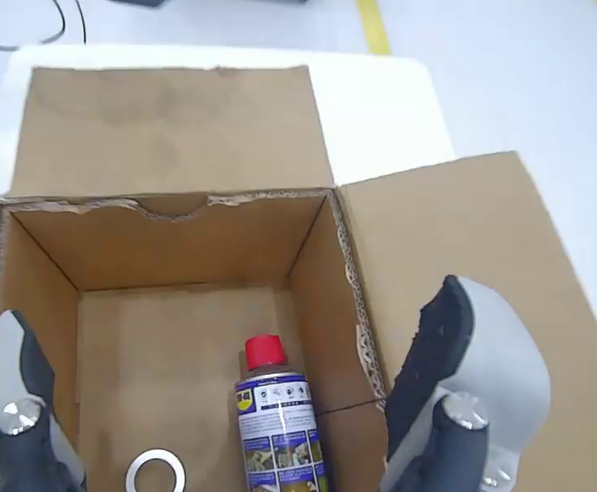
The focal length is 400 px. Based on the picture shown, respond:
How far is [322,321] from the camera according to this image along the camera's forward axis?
1.057 feet

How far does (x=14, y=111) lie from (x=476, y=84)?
5.564 feet

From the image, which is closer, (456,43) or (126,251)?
(126,251)

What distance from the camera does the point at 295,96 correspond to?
323mm

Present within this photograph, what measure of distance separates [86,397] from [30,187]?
7.54 inches

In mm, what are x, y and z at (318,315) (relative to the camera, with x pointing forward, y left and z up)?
(330, -14, -58)

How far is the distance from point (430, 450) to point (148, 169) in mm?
253

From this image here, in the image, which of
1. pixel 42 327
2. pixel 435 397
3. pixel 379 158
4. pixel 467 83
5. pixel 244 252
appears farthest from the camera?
pixel 467 83

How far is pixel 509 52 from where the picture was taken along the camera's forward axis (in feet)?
6.05

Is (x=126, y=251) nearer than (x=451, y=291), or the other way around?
(x=451, y=291)

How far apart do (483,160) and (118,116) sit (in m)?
0.26

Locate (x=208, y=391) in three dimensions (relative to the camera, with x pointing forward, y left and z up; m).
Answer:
(0.345, 0.085, -0.134)

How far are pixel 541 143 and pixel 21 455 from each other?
188.4cm

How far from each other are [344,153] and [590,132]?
1.69 m

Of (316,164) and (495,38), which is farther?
(495,38)

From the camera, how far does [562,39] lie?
6.568 ft

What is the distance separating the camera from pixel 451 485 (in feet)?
0.21

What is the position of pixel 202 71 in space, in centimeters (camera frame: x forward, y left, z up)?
(31.6, 7.9, 13.9)

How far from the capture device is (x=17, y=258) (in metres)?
0.24

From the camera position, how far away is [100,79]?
0.29 metres

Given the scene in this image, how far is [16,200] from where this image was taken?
238 millimetres

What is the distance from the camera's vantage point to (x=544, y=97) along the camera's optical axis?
69.14 inches

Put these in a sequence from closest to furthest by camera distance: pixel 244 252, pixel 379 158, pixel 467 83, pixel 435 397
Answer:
pixel 435 397
pixel 244 252
pixel 379 158
pixel 467 83
